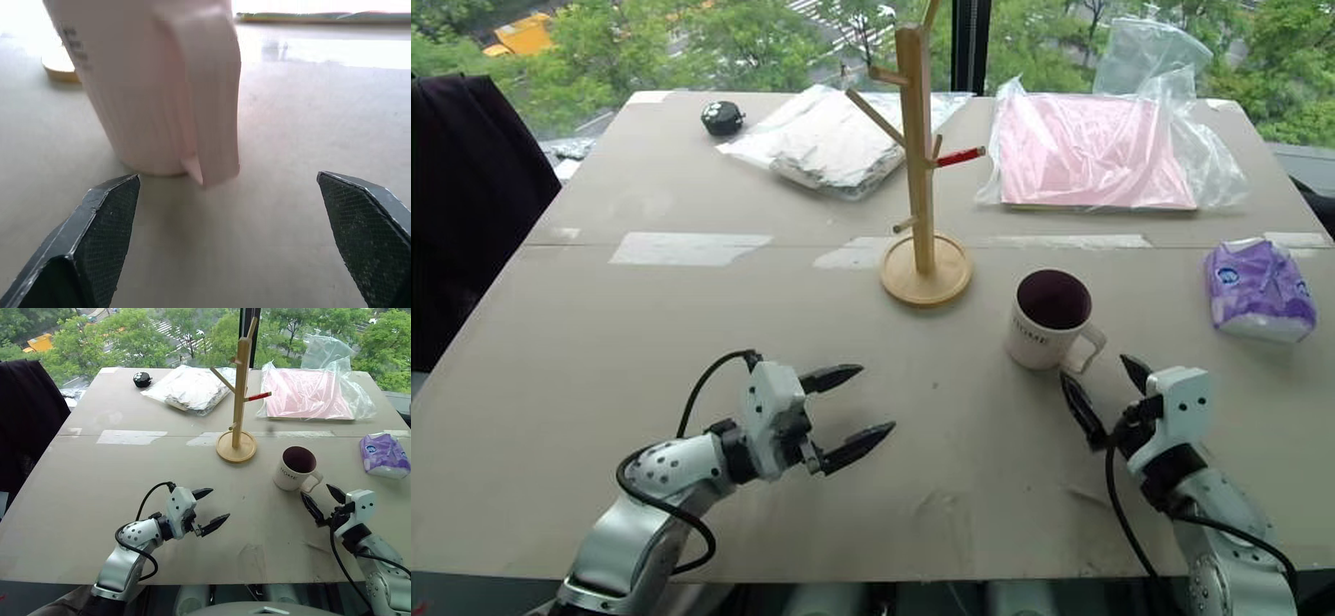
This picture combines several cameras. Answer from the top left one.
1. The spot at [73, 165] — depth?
153 millimetres
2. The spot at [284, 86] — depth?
221 millimetres
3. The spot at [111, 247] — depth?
71 millimetres
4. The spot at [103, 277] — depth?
64 millimetres
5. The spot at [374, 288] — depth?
67 millimetres
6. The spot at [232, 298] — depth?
94 millimetres
